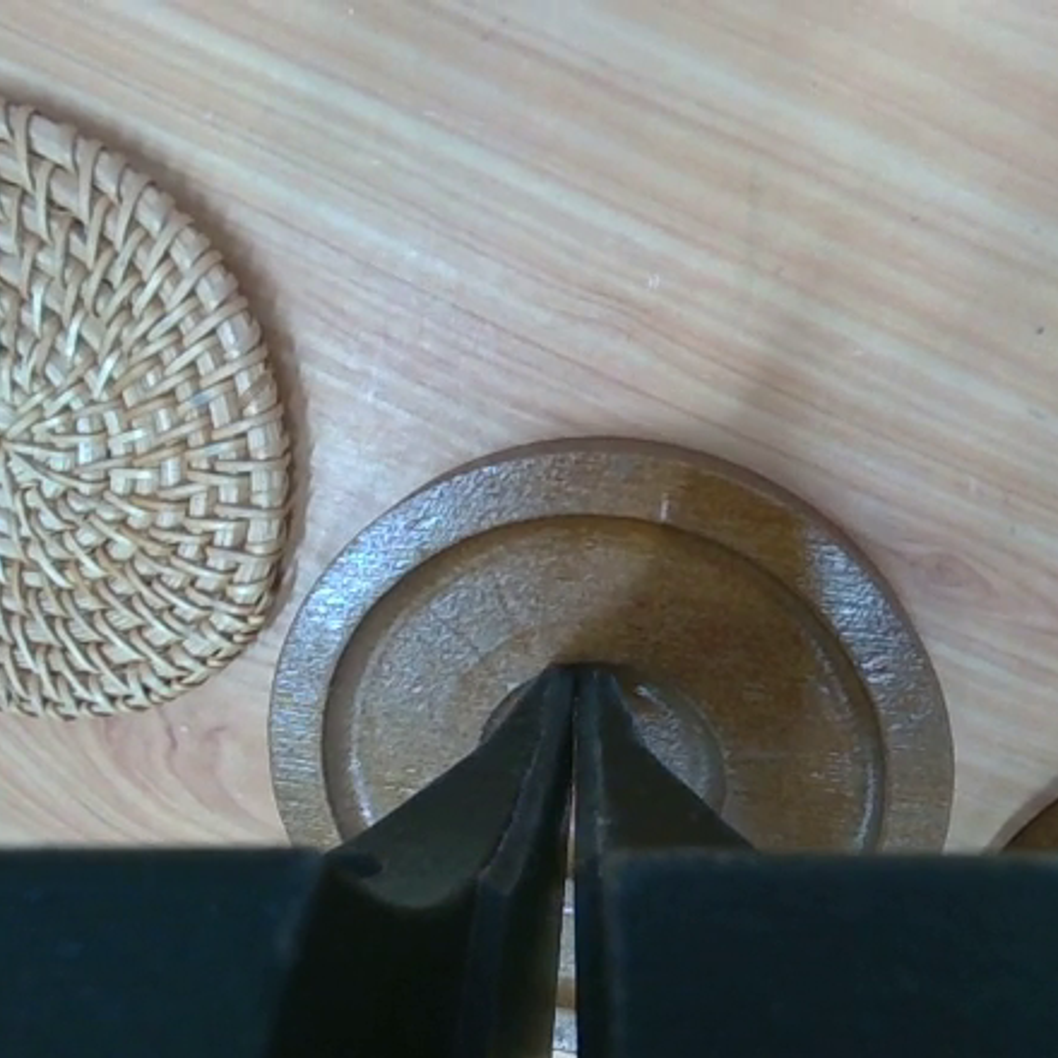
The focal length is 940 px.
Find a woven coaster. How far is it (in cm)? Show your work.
Position in the image: (46, 400)
Opposite edges: (74, 131), (74, 717)
Size in pixels = 717 − 131 = 586 px
Actual size ≈ 9.4 cm
Depth = focal length × actual size ÷ size in pixels = 940 × 9.4 ÷ 586 = 15.1 cm
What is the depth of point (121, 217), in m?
0.132
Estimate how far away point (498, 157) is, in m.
0.130
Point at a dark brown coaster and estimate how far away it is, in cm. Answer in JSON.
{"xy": [816, 650], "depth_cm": 14.1}
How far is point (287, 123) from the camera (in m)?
0.131
